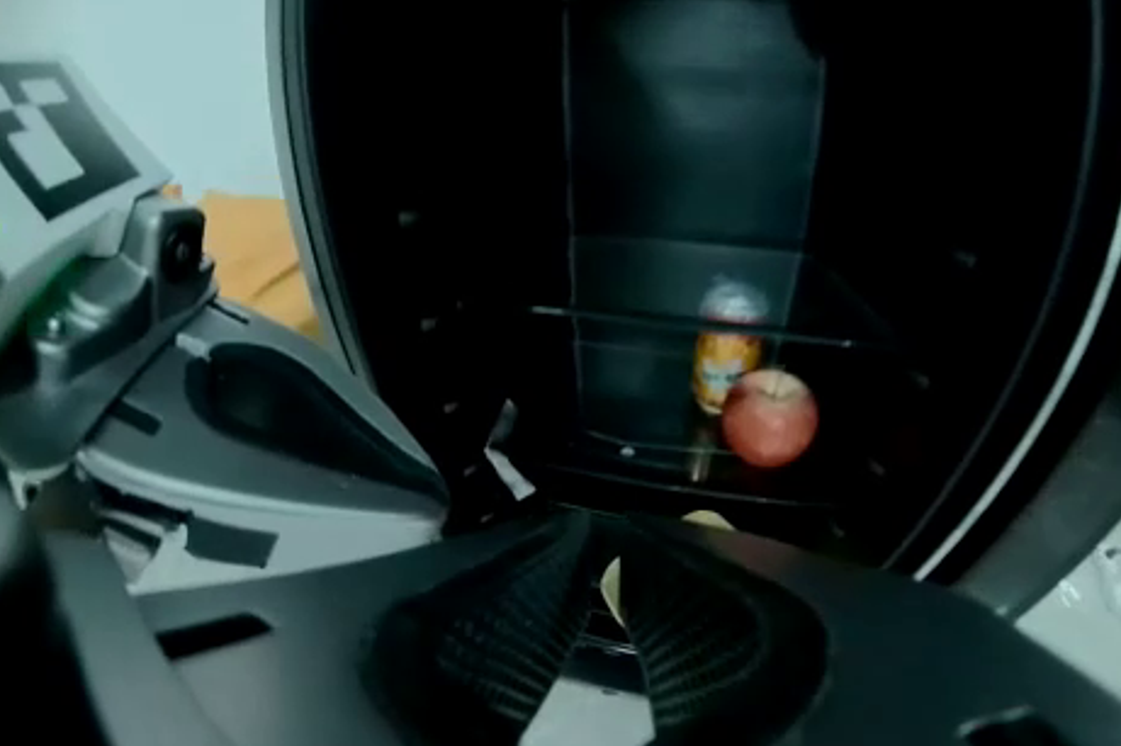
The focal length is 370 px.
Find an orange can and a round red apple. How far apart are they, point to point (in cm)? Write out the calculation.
Orange can: at (728, 348), depth ~ 30.0 cm
Round red apple: at (767, 419), depth ~ 24.9 cm
Difference across the image ~ 5.1 cm
Depth difference = 30.0 - 24.9 = 5.1 cm
Distance = sqrt(difference across the image**2 + depth difference**2) = sqrt(5.1**2 + 5.1**2) = 7.2 cm
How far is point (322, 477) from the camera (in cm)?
8.3
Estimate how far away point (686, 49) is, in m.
0.30
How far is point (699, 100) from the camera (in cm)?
32.5
